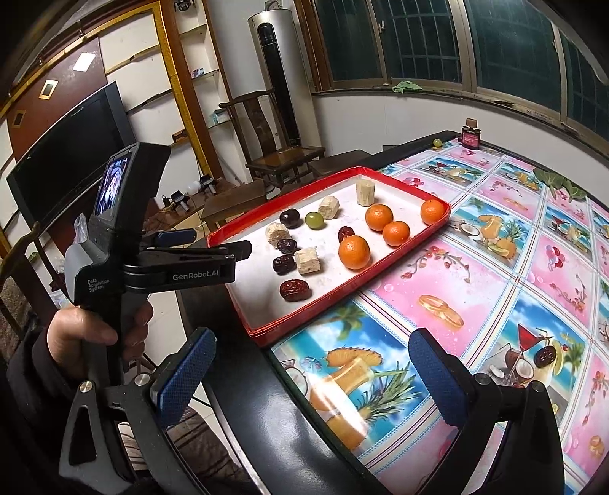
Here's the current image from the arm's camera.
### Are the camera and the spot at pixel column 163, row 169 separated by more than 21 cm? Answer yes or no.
no

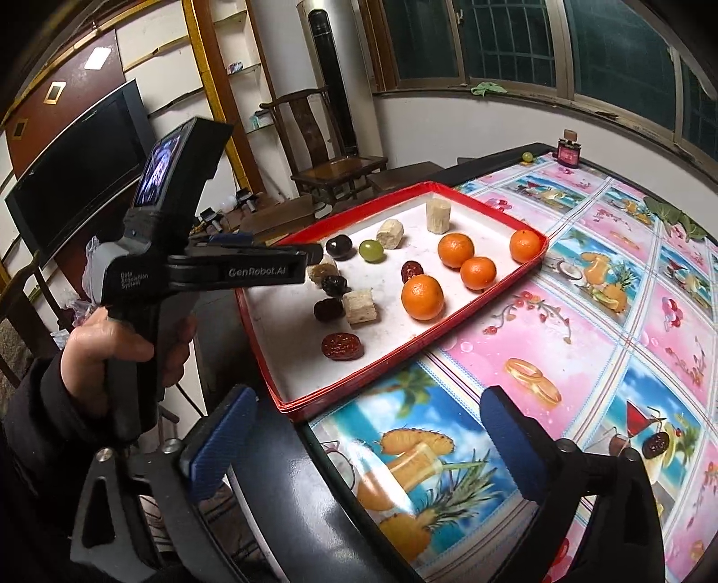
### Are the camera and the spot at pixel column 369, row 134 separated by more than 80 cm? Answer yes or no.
yes

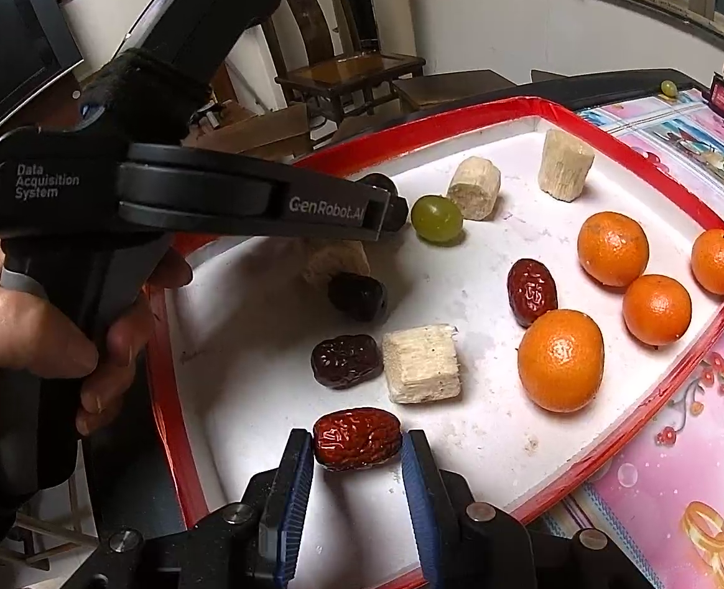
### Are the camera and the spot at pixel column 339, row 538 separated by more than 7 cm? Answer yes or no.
yes

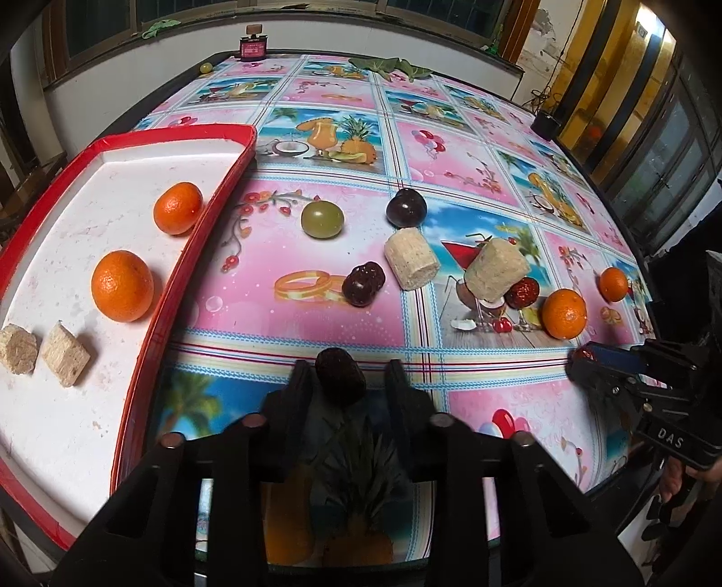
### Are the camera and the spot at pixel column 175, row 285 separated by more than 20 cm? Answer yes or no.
no

